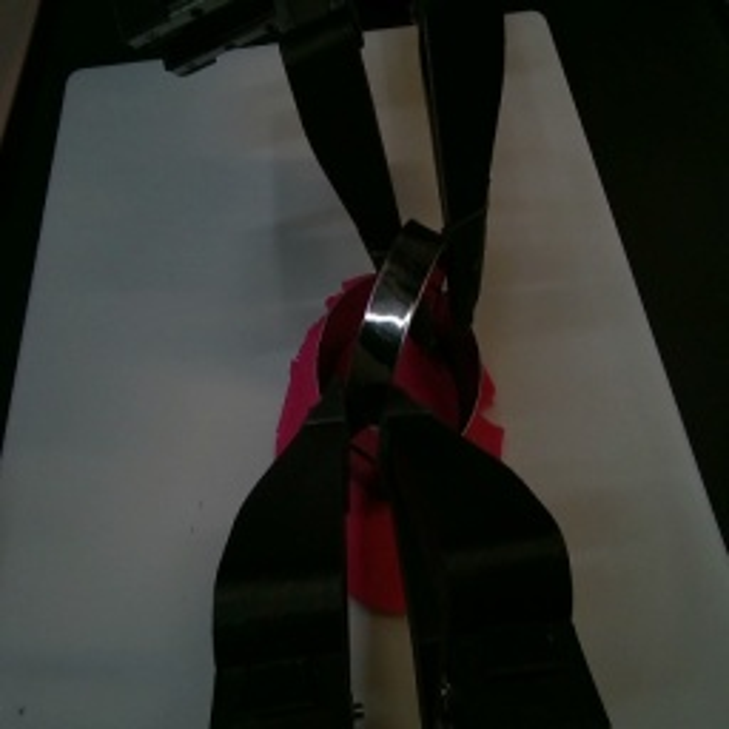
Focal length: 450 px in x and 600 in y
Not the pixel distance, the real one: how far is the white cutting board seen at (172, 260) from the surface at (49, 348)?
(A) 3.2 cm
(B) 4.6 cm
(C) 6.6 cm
B
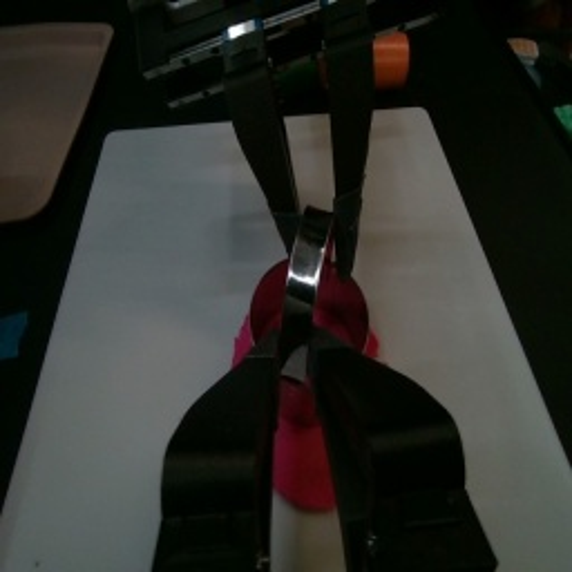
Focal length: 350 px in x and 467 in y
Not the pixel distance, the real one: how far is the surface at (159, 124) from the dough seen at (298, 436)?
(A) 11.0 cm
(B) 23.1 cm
B
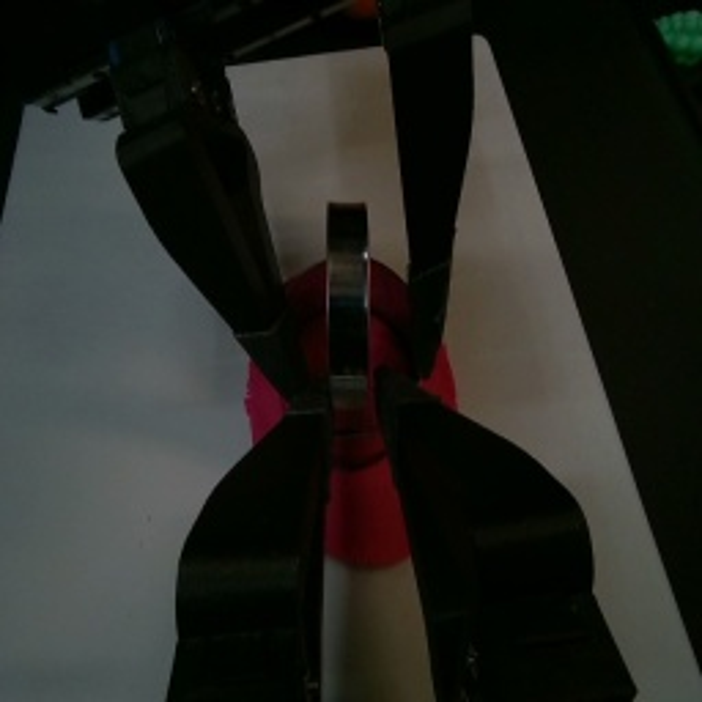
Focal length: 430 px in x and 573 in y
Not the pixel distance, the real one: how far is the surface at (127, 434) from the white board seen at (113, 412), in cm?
0.8 cm
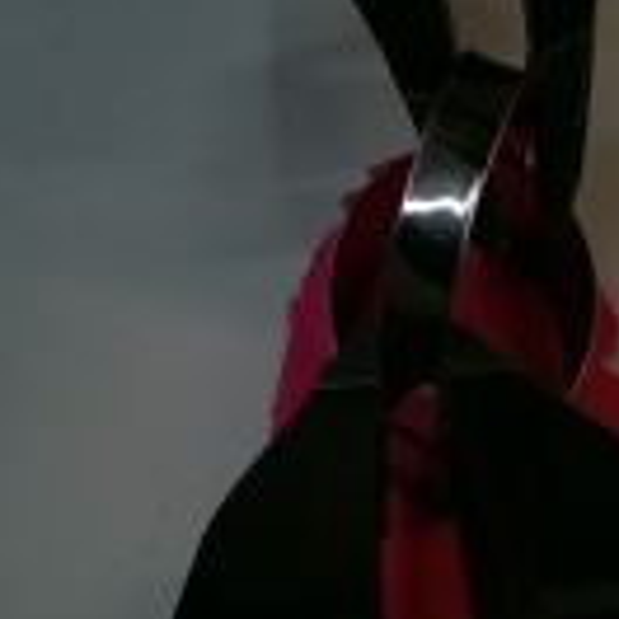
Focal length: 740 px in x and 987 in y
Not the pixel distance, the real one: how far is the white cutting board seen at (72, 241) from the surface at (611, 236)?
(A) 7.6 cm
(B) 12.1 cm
B
